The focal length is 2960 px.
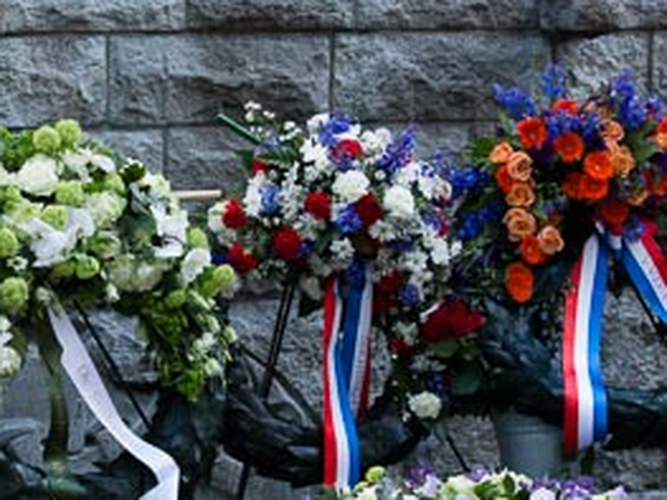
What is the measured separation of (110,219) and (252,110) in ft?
2.87

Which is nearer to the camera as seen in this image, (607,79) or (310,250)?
(310,250)

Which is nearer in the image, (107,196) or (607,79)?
(107,196)

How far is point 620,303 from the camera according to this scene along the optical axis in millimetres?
9170

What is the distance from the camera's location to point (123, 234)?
7385 millimetres

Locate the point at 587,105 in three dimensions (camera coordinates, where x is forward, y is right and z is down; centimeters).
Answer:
(811, 69, -39)

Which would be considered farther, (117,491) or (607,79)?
(607,79)

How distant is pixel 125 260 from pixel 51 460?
22.1 inches

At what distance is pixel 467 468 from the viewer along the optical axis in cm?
820

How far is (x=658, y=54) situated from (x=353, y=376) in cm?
191

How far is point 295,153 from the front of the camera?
7.81 meters

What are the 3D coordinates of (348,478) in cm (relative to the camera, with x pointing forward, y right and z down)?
(780, 4, 60)

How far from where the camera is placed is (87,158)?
739 centimetres

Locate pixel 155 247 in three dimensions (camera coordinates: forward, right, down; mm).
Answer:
(7375, -442, -6)

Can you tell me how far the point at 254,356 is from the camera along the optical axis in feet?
28.8

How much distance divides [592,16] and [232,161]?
3.92 ft

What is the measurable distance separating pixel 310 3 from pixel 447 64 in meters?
0.48

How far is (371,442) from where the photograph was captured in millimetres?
7955

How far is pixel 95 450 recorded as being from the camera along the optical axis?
870 cm

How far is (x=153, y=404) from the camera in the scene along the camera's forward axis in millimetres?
8714

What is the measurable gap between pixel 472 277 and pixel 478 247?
94 mm
